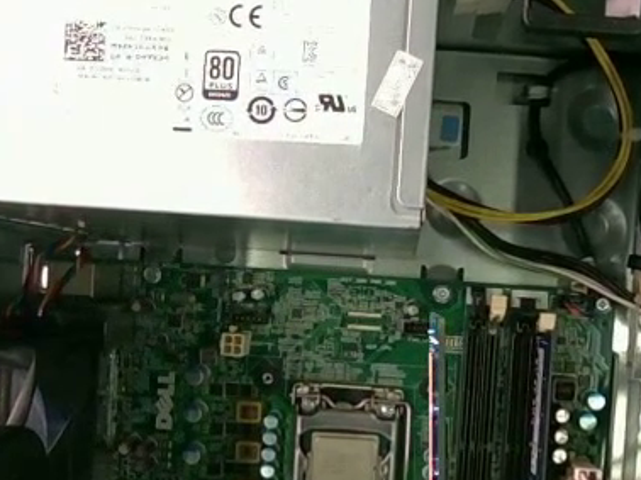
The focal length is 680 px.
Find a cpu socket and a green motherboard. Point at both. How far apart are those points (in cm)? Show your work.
Cpu socket: at (351, 426), depth ≈ 30.0 cm
Green motherboard: at (278, 414), depth ≈ 30.3 cm
Offset across the image ≈ 3.3 cm
Depth offset = 30.3 - 30.0 = 0.3 cm
Straight-line distance = √(offset across the image² + depth offset²) = √(3.3² + 0.3²) = 3.3 cm
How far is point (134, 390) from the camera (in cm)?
30.6
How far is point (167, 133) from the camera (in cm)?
16.3
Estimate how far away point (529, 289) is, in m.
0.30
